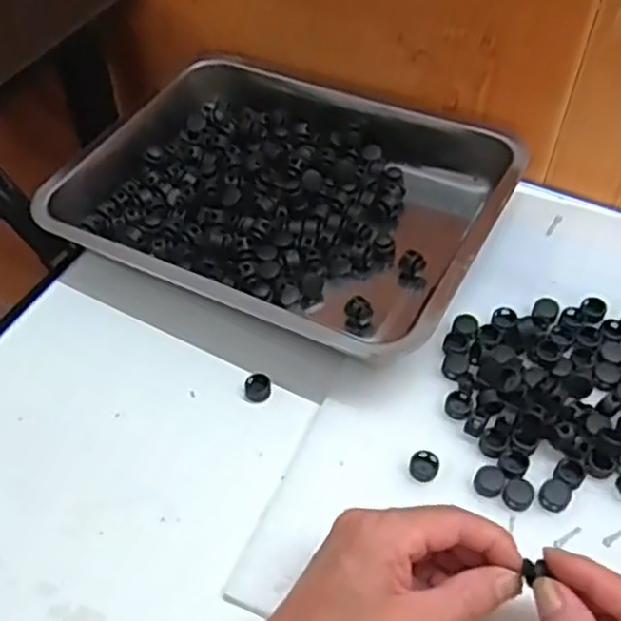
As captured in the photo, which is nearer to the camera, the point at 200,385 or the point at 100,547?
the point at 100,547

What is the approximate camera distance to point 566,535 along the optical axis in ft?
1.36

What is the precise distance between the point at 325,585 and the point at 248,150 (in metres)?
0.38

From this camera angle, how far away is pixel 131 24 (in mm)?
712

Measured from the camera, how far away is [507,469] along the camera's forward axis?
0.43m

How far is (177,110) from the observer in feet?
2.10

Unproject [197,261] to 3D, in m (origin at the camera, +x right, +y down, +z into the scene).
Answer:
(-0.083, -0.036, 0.541)

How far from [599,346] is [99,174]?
395 millimetres

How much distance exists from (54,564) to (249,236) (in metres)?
0.26

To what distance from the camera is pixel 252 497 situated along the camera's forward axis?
440 millimetres

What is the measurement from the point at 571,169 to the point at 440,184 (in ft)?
0.35

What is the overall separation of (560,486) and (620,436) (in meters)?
0.05

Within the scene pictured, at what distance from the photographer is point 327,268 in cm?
53.6

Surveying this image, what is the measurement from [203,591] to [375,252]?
0.27 meters

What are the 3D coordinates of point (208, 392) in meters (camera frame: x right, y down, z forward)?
(-0.069, 0.055, 0.494)

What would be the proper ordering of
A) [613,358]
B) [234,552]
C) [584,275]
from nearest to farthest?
1. [234,552]
2. [613,358]
3. [584,275]

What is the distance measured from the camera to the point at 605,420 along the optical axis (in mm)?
452

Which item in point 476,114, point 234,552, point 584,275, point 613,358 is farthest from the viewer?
point 476,114

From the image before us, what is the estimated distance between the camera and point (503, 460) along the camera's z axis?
43.9cm

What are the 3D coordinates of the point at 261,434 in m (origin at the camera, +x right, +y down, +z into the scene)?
(-0.032, 0.080, 0.470)

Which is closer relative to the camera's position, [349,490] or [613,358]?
[349,490]

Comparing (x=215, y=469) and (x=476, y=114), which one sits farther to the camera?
(x=476, y=114)

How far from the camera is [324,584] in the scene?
0.34m
